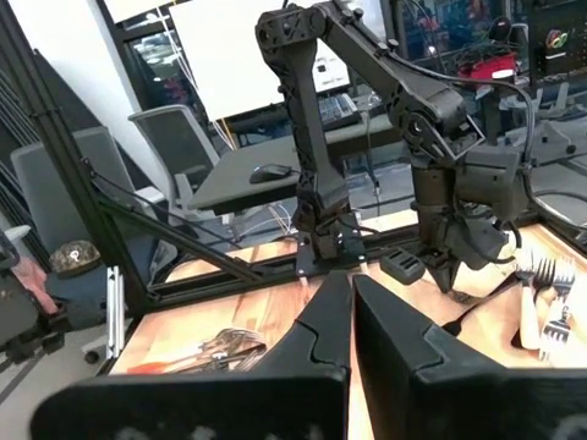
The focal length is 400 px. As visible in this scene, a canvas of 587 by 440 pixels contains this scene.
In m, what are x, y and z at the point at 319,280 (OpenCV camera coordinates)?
(0.047, 0.104, 0.679)

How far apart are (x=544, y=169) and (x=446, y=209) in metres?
2.966

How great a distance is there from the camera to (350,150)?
1.041m

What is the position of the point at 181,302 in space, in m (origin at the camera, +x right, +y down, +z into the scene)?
(-0.202, 0.150, 0.736)

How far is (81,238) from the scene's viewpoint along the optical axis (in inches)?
76.29

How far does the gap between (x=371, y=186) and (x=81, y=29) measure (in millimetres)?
2599

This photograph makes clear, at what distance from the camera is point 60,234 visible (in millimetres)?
1923

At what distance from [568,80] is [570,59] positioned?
10.6 cm

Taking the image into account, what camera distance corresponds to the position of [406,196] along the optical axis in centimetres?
301.5

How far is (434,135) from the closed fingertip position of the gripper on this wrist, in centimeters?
36.0

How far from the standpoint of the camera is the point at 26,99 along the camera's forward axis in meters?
0.604

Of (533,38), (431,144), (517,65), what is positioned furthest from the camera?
(517,65)

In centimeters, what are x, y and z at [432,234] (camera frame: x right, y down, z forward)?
(17.6, 1.8, 49.0)

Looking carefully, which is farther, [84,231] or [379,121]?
[84,231]

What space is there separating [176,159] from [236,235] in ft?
2.466

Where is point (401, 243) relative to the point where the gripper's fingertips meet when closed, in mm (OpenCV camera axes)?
(178, 24, 594)

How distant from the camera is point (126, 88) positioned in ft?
11.103

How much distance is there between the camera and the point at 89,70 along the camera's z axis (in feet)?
10.529

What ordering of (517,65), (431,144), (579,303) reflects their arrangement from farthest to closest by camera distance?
(517,65) → (579,303) → (431,144)

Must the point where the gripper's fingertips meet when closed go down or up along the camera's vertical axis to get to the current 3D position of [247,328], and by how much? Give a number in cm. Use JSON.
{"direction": "down", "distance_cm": 14.9}

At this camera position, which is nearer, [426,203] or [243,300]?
[426,203]

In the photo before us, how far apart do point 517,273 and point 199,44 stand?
301.5 centimetres

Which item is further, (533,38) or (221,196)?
(533,38)

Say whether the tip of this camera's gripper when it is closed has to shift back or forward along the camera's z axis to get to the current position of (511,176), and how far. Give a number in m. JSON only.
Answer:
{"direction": "forward", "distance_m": 0.282}

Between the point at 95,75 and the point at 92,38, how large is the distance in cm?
27.5

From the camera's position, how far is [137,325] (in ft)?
2.392

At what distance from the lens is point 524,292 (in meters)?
0.497
